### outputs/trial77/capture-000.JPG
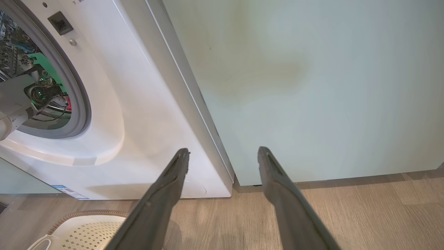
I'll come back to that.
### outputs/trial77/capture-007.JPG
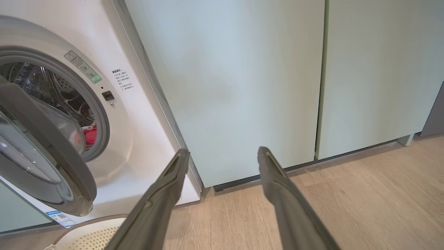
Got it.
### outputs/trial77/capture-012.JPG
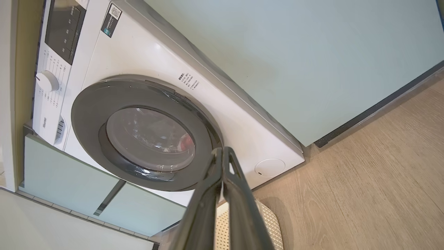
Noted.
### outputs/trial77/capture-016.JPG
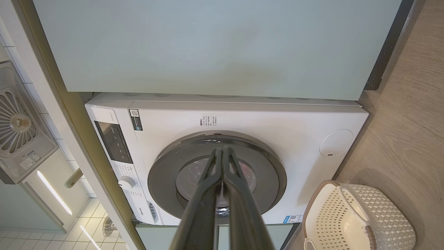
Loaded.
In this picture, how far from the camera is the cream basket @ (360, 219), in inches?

14.6 inches

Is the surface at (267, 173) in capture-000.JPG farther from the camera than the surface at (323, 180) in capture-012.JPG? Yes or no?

no

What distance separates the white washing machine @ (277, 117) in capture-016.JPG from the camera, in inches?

18.8 inches

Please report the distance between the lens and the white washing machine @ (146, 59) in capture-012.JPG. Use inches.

15.3 inches

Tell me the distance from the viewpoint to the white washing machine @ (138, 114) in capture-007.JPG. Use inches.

17.1 inches

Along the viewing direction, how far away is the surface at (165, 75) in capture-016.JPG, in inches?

16.2 inches

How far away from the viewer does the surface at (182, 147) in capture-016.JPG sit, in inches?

19.2 inches

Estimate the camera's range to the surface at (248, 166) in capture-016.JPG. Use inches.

21.9 inches

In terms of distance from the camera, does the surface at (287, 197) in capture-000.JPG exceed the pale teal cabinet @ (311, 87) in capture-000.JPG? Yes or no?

no

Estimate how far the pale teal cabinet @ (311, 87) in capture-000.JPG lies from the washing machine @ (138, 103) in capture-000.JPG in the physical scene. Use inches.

9.4 inches

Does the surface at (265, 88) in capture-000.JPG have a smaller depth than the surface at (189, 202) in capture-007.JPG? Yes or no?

yes

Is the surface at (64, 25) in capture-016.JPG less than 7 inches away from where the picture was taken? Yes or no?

no

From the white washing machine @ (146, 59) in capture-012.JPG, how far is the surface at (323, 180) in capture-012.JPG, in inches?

24.4 inches

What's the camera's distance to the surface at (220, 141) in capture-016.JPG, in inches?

18.8 inches

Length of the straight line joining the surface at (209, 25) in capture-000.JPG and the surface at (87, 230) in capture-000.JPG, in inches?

22.9 inches

